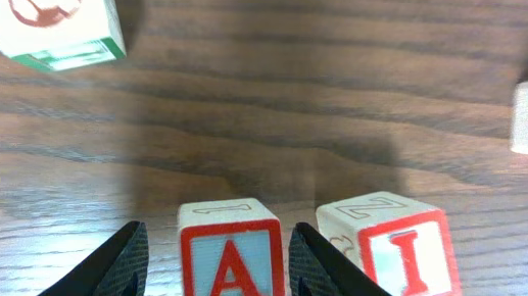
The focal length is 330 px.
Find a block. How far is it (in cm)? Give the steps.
Pixel: (230, 230)
Edges: (181, 257), (281, 250)
Size in the image = sqrt((281 - 181)^2 + (257 - 250)^2) = 100 px
Physical size: about 2.9 cm
Distance = focal length * physical size / size in the image = 330 * 2.9 / 100 = 9.6 cm
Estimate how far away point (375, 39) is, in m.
0.134
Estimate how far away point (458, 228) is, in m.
0.134
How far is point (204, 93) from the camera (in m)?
0.126
